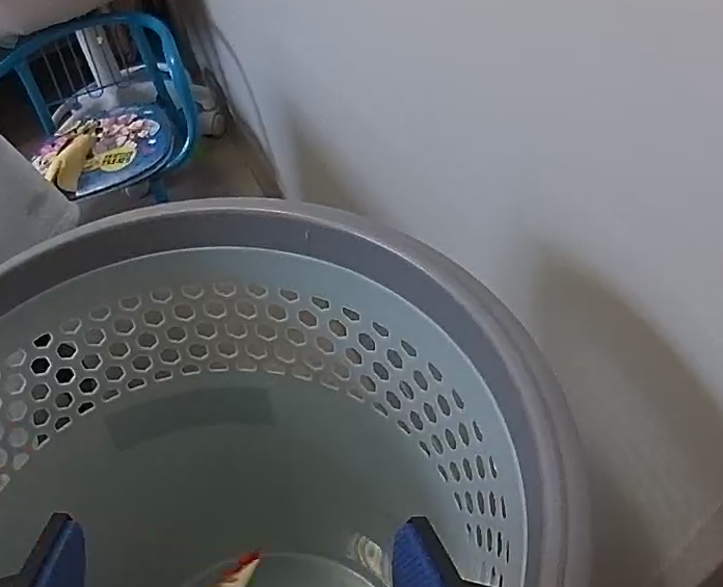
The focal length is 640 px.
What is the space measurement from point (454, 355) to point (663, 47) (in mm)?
120

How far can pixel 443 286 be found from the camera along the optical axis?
20.0cm

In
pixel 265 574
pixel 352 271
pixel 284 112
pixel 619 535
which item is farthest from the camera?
pixel 284 112

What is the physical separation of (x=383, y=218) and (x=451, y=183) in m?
0.155

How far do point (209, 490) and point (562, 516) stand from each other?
24.8cm

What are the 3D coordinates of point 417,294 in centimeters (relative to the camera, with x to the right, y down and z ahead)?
(1.9, 0.0, 21.4)

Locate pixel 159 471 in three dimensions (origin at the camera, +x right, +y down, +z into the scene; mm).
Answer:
(-107, 95, 320)

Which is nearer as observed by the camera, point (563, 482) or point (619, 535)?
point (563, 482)

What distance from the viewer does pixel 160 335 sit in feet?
0.910

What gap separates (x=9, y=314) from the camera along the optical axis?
23.7cm

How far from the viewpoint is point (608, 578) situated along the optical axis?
0.992ft

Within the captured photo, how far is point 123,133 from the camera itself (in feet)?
2.922

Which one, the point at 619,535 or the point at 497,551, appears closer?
the point at 497,551

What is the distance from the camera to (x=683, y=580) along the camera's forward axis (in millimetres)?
233

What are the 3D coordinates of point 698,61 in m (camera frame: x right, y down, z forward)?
(0.098, -0.067, 0.155)

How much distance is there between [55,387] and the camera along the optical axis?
0.265 m

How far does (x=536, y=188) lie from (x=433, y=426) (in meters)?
0.114

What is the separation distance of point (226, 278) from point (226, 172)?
0.858 meters

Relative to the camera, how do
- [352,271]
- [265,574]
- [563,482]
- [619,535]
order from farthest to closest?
1. [265,574]
2. [619,535]
3. [352,271]
4. [563,482]

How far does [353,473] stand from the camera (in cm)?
30.6

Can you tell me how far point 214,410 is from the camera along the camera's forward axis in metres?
0.309

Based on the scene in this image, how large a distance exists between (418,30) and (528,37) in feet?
0.331

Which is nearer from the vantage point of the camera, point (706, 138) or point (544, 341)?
point (706, 138)
